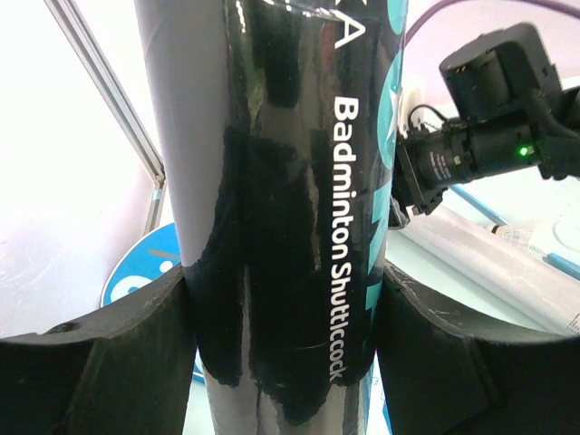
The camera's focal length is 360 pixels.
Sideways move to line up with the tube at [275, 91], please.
I'd say 0.2 centimetres left.
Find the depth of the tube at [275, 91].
Approximately 7.3 centimetres.
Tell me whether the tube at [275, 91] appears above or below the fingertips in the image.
In the image, the tube at [275, 91] is above the fingertips.
